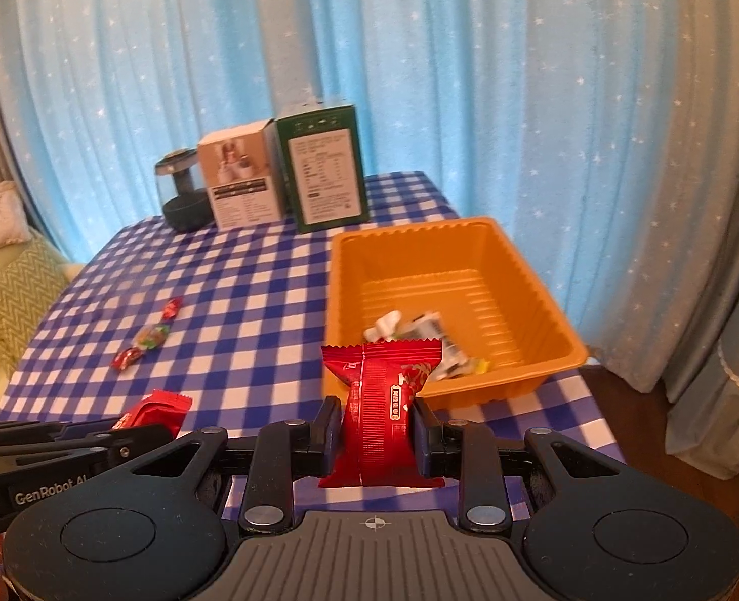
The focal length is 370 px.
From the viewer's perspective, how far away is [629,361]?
1.09 m

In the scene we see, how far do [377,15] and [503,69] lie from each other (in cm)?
29.5

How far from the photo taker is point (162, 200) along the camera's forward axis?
2.308ft

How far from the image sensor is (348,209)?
0.62m

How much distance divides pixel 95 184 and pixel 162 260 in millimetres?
783

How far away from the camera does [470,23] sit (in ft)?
2.14

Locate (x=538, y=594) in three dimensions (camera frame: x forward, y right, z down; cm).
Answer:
(3.6, 2.3, 4.0)

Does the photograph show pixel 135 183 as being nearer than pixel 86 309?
No

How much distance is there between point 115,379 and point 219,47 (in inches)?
31.71

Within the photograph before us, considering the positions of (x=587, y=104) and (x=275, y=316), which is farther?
(x=587, y=104)

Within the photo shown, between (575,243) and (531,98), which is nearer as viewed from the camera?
(531,98)

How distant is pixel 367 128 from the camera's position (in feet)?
2.73

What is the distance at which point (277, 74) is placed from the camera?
702 millimetres

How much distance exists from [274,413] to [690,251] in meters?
1.11

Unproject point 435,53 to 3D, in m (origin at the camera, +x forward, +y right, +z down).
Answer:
(0.685, 0.139, -0.534)

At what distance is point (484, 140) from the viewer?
80.7 cm

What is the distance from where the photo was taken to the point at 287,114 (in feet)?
1.80

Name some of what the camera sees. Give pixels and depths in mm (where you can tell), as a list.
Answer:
- orange tray (527, 283): 359 mm
- table (254, 294): 505 mm
- wrapped snacks (426, 334)
- green cushion (6, 294)
- loose candies (148, 337): 443 mm
